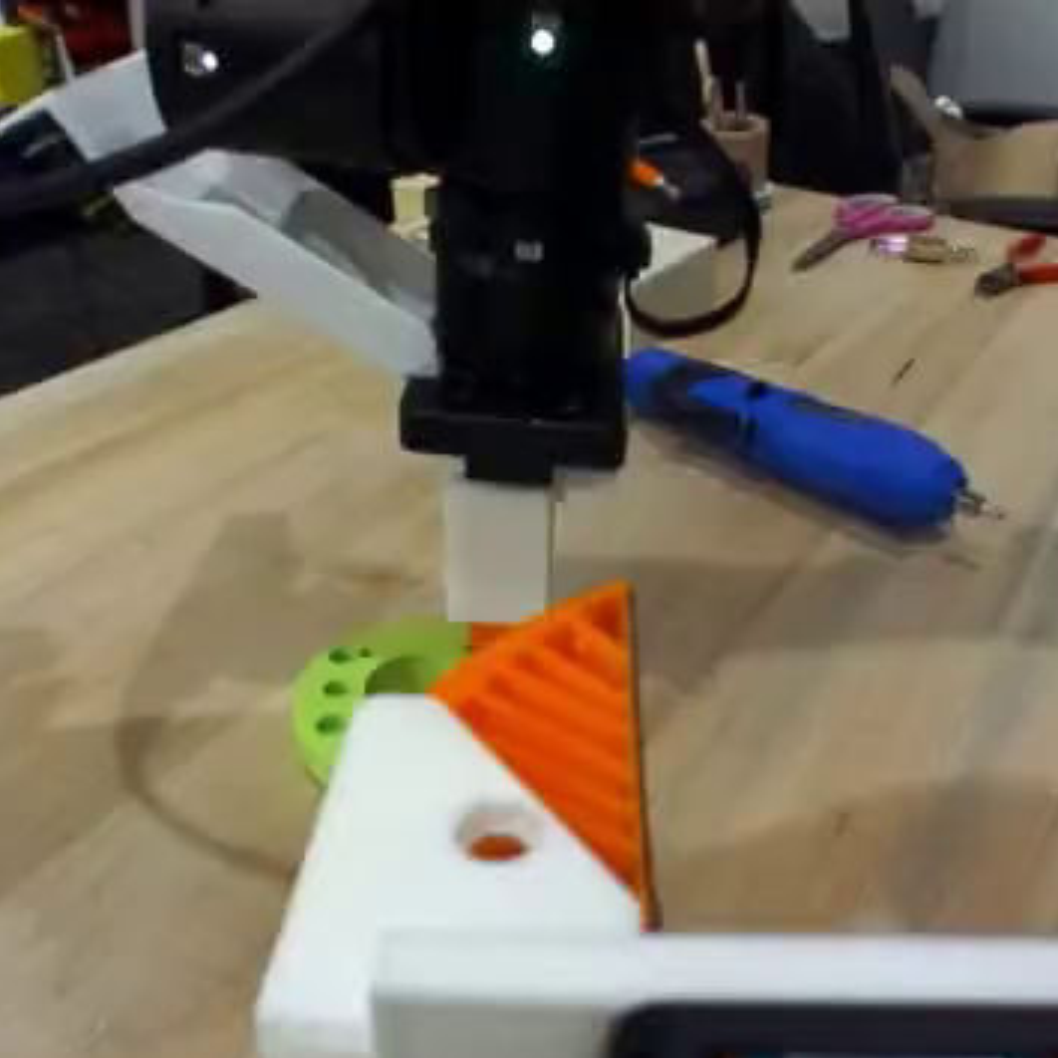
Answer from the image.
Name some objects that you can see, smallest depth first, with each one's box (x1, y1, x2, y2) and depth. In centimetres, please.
1. green plastic ring: [293, 619, 469, 783], 40.9 cm
2. blue electric screwdriver: [625, 350, 992, 529], 50.6 cm
3. pink scissors: [792, 194, 935, 272], 91.8 cm

